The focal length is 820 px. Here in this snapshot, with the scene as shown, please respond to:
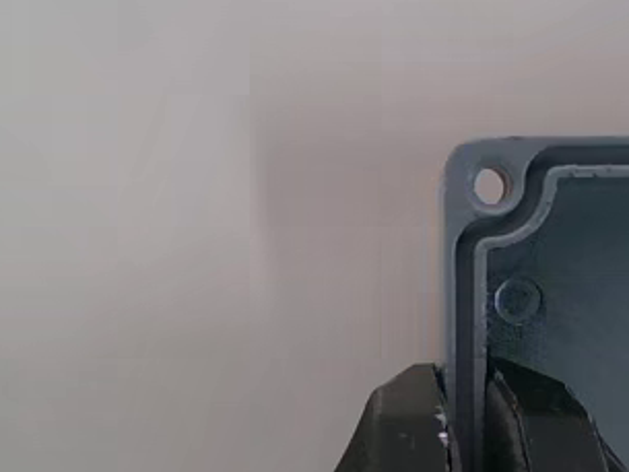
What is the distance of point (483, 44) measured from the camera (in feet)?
0.389

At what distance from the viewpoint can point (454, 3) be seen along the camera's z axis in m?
0.119

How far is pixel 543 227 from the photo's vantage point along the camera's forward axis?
9.7 cm

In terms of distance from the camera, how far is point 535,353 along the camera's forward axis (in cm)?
9.6

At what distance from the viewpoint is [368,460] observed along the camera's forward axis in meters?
0.072

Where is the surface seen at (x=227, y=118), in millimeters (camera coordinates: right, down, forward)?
(-12, -17, 122)

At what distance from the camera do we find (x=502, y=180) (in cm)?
8.5

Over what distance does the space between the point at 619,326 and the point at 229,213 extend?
57 mm

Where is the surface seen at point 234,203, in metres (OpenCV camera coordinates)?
(-0.012, -0.005, 0.121)

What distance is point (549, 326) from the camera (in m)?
0.096

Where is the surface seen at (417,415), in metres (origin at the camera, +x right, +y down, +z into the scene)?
(0.010, 0.017, 0.077)

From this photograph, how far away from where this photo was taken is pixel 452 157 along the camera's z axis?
0.278 feet

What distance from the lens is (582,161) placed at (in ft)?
0.272
